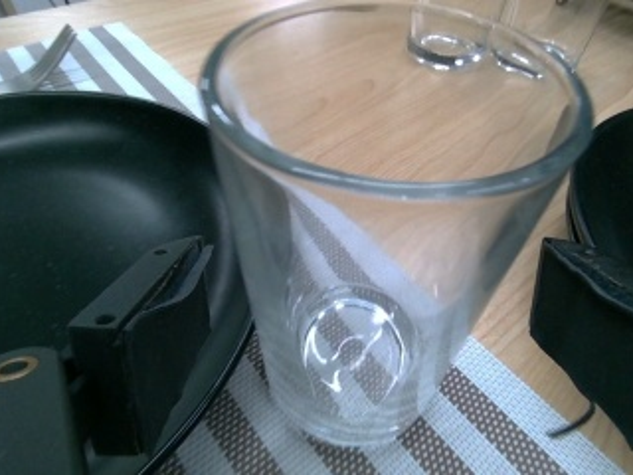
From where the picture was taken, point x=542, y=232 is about 7.8 in away.
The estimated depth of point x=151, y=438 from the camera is 2.8 in.
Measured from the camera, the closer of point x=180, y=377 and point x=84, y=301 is point x=180, y=377.
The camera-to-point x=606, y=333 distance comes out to 2.7 in.
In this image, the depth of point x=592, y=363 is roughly 2.9 in.
